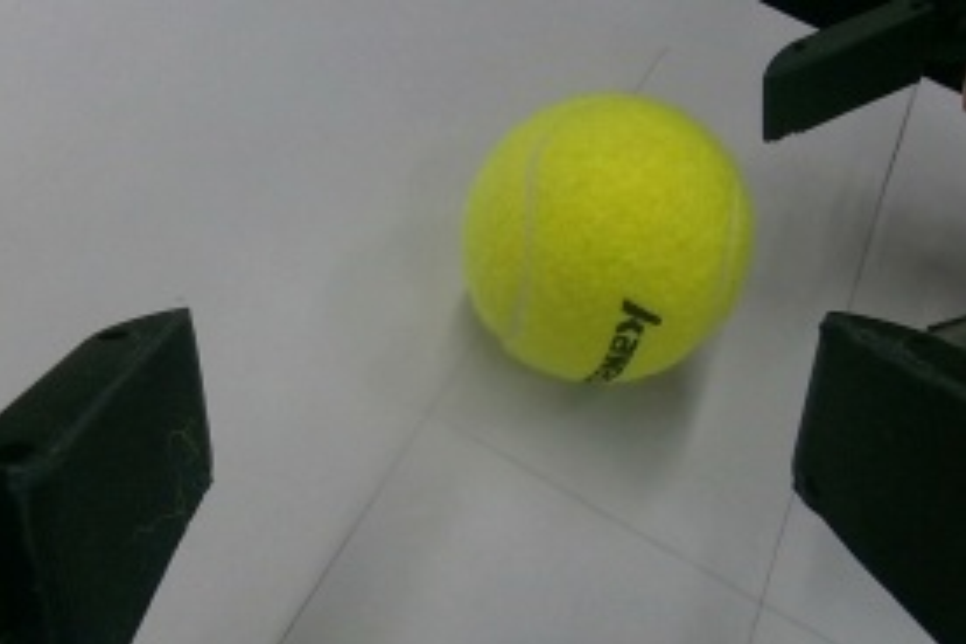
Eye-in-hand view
How wide is the tennis ball located at x=607, y=208 where the fingers would close on it in mm? Return JSON.
=> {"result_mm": 61}
